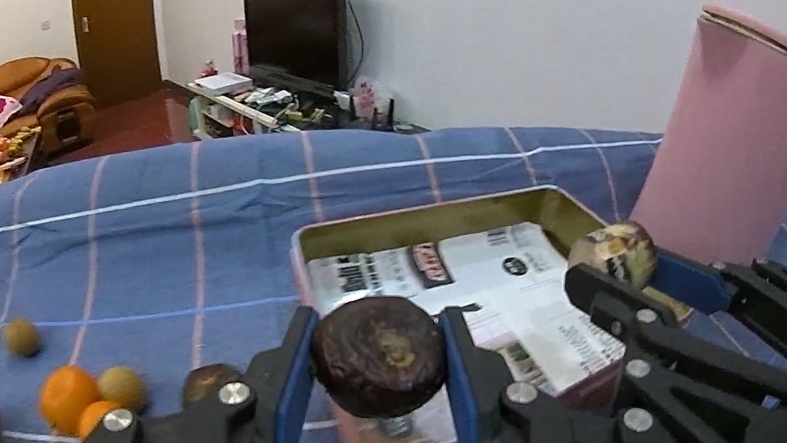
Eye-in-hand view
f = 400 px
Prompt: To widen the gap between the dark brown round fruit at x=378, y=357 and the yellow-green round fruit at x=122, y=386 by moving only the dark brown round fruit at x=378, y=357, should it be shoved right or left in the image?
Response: right

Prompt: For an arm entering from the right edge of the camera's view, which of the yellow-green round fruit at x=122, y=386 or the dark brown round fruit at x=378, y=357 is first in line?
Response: the dark brown round fruit

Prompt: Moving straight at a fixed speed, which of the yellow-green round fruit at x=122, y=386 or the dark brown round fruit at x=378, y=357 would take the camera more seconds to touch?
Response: the yellow-green round fruit

